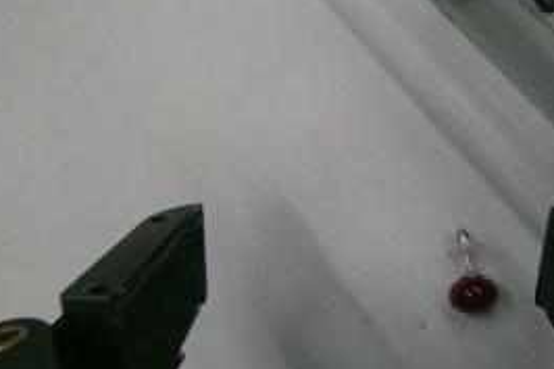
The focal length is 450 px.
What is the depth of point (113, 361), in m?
0.06
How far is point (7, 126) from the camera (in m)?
0.15
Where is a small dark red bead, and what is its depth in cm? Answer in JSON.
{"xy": [471, 292], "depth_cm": 10.7}
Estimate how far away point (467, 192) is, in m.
0.12
